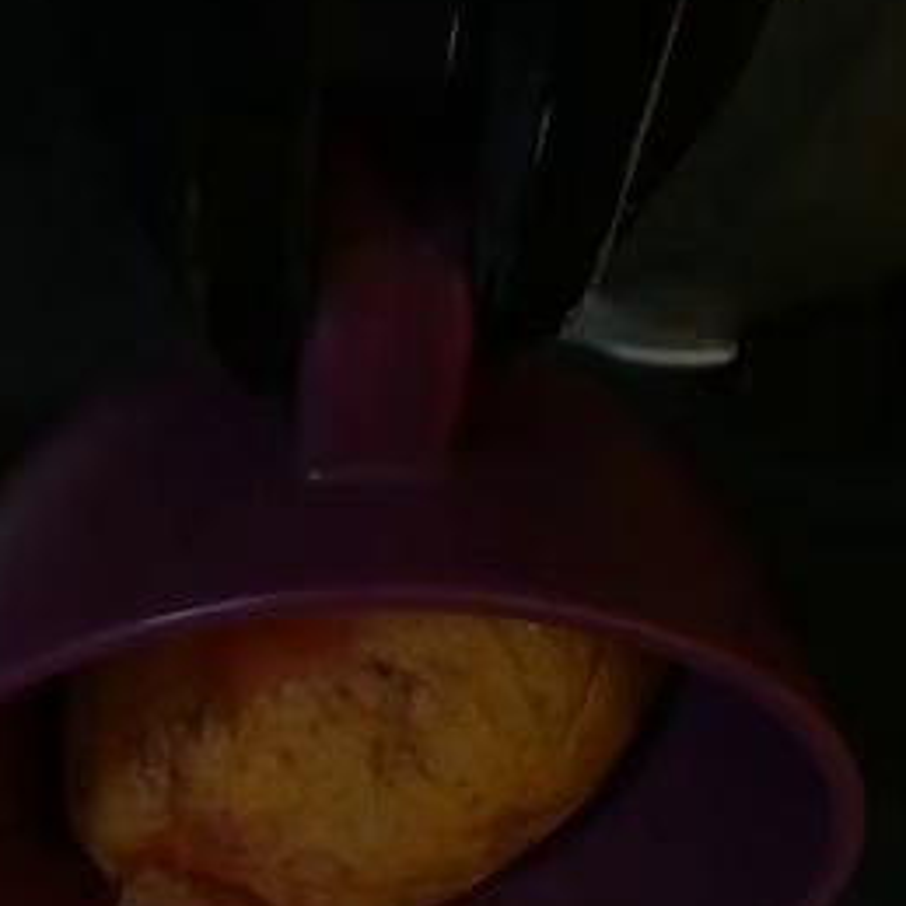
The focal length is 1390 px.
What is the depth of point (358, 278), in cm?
8.4
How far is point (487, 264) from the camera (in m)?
0.082
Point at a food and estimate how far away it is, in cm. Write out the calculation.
Location: (292, 785)
Endpoints: (70, 800), (608, 768)
Size in the image = sqrt((608 - 70)^2 + (800 - 768)^2) = 539 px
Physical size ≈ 6.1 cm
Depth = focal length * physical size / size in the image = 1390 * 6.1 / 539 = 15.7 cm
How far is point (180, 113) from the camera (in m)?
0.072
